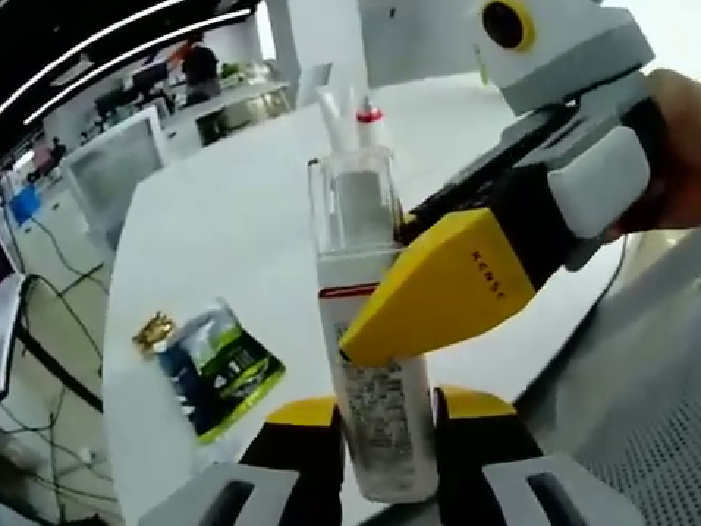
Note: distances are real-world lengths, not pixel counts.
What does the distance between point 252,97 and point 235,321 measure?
2.454 m

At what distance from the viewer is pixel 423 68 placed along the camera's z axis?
279.1 centimetres

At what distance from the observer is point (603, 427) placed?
156mm

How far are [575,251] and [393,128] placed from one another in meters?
0.758

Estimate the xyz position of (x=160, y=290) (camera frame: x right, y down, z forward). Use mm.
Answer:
(-293, 45, 413)

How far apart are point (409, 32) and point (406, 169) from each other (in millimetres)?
3128

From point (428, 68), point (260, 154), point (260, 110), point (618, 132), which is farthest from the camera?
point (260, 110)

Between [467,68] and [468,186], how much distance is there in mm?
3131

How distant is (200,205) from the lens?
0.607 meters

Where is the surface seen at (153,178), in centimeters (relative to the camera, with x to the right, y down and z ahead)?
(-69.7, -28.0, 89.8)

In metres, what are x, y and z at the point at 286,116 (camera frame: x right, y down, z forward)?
(-0.253, -0.542, 1.062)

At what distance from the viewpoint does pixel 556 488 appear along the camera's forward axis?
4.5 centimetres

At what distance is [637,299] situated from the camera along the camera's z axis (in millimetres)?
222

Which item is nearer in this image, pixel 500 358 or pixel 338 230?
pixel 338 230

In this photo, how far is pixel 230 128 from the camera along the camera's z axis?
393.9 centimetres

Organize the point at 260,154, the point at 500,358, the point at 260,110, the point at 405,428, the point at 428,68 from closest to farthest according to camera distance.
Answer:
the point at 405,428, the point at 500,358, the point at 260,154, the point at 428,68, the point at 260,110

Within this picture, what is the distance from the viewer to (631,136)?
0.050 m

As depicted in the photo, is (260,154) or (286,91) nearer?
(260,154)

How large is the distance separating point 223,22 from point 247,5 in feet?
1.895

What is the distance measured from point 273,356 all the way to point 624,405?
32.1cm

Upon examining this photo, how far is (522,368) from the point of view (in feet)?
0.752

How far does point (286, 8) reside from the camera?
6.795 feet

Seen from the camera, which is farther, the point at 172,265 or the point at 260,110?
the point at 260,110
